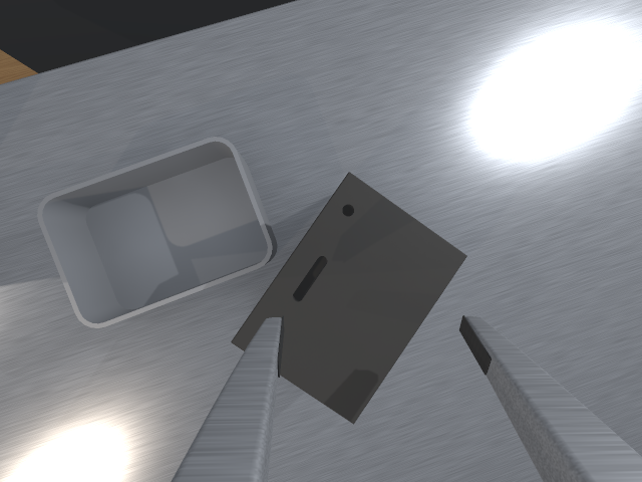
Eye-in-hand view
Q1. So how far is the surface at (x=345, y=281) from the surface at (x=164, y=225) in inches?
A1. 5.7 inches.

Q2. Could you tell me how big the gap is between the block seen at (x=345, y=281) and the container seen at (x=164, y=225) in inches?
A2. 0.4 inches.

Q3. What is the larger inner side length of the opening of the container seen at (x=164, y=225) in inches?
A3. 4.5 inches.

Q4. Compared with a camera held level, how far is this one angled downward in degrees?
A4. 87°.

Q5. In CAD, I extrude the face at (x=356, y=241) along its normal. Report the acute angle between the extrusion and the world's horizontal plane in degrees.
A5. 90°.

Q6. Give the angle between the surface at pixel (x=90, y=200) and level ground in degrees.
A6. 90°.

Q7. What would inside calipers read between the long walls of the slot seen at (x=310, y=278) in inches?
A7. 0.2 inches.

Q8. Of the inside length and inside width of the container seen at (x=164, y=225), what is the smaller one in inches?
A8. 3.1 inches.

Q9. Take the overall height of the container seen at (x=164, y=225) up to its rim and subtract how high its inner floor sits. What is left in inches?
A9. 1.6 inches.

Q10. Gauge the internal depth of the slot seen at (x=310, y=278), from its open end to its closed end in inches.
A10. 0.3 inches.

